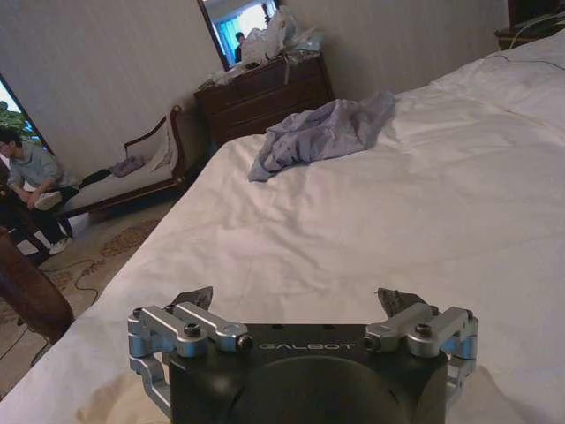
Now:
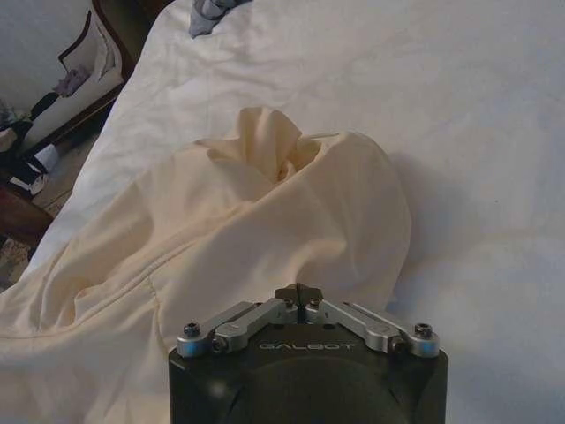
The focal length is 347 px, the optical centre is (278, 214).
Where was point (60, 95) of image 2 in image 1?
[112, 174]
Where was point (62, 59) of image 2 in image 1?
[126, 146]
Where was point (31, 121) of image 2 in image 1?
[78, 189]
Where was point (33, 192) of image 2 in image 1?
[52, 251]
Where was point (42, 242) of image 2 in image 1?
[58, 345]
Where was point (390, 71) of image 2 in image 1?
[424, 298]
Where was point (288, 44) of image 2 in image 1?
[334, 226]
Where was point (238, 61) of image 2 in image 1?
[287, 226]
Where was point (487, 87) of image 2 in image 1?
[513, 356]
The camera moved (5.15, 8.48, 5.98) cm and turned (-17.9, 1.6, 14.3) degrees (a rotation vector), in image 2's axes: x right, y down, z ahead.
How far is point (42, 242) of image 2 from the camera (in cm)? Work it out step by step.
Same point in image 1: (58, 345)
Lens distortion: small
Corrected for the turn = (58, 345) rotated by (17.9, -1.6, -14.3) degrees = (88, 280)
Disparity in x = 88 − 42 = 46 px
Pixels from centre = 88 − 278 = -190 px
Depth = (focal length × move right − pixels from centre × move ahead) ÷ disparity = (347 × 5.15 − (-190) × 5.98) ÷ 46 = (1787.05 − (-1136.2)) ÷ 46 = 2923.25 ÷ 46 = 63.5 cm
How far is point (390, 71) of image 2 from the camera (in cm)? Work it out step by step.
Same point in image 1: (424, 298)
Lens distortion: small
Corrected for the turn = (424, 298) rotated by (17.9, -1.6, -14.3) degrees = (414, 152)
Disparity in y = 152 − 71 = 81 px
Pixels from centre = 152 − 214 = -62 px
Depth = (focal length × move down − pixels from centre × move ahead) ÷ disparity = (347 × 8.48 − (-62) × 5.98) ÷ 81 = (2942.56 − (-370.76)) ÷ 81 = 3313.32 ÷ 81 = 40.9 cm
